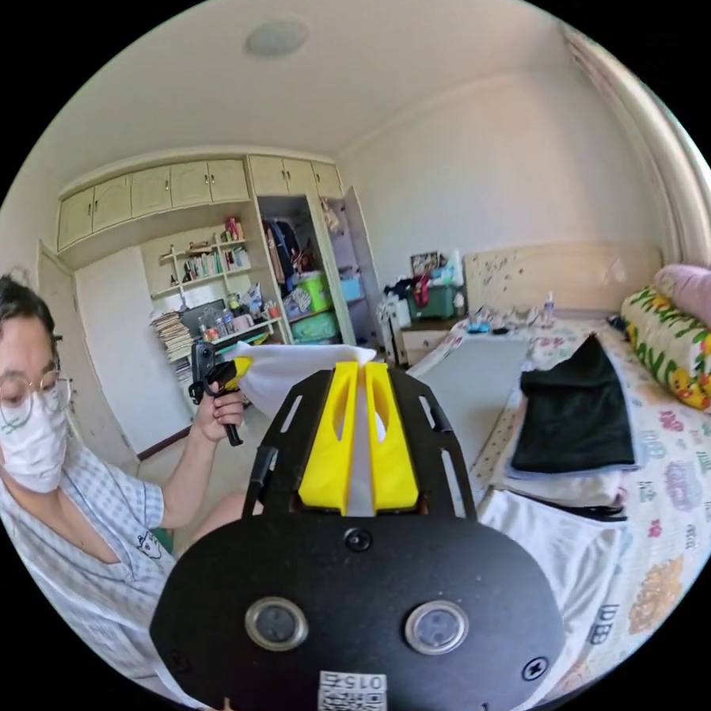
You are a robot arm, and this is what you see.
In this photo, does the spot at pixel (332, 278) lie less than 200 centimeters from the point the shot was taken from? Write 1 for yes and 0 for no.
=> 0
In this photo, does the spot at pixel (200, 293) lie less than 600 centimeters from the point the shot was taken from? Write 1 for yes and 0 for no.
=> 1
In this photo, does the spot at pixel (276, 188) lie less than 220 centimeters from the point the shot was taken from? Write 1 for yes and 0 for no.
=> 0
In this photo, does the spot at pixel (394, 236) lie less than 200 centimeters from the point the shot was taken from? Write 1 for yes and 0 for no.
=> 0
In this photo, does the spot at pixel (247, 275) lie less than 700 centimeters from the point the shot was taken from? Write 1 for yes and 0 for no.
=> 1
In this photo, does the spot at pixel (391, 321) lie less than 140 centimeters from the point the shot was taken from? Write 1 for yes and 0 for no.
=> 0
